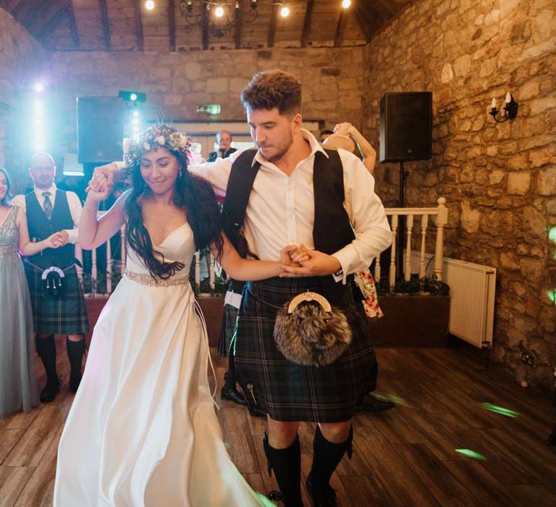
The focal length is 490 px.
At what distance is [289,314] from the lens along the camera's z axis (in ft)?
5.47

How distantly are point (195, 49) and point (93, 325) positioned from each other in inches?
199

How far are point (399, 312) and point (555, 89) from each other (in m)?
2.12

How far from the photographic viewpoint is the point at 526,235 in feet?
11.9

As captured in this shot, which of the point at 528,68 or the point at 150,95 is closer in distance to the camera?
the point at 528,68

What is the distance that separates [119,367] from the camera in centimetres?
174

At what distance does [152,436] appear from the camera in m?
1.62

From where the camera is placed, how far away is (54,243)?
302cm

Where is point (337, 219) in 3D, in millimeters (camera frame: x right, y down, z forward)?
(208, -117, 1705)

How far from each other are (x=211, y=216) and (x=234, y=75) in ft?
21.2

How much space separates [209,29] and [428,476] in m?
6.98

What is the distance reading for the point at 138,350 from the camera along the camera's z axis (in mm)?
1724

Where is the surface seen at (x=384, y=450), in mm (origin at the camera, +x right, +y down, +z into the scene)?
(559, 1029, 2564)

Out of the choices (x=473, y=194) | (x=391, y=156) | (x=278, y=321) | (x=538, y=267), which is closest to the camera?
(x=278, y=321)

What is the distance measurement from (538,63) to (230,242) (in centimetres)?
289

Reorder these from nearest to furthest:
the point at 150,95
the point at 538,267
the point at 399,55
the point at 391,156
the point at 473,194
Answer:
1. the point at 538,267
2. the point at 473,194
3. the point at 391,156
4. the point at 399,55
5. the point at 150,95

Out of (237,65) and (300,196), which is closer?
(300,196)

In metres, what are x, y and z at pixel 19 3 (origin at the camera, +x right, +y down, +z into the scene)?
(-3.26, -3.16, 6.19)

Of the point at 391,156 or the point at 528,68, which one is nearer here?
the point at 528,68

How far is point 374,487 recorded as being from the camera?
2197 mm

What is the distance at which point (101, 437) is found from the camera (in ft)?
5.55

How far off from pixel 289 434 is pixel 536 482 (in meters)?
1.31

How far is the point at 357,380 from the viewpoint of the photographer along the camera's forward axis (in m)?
1.79
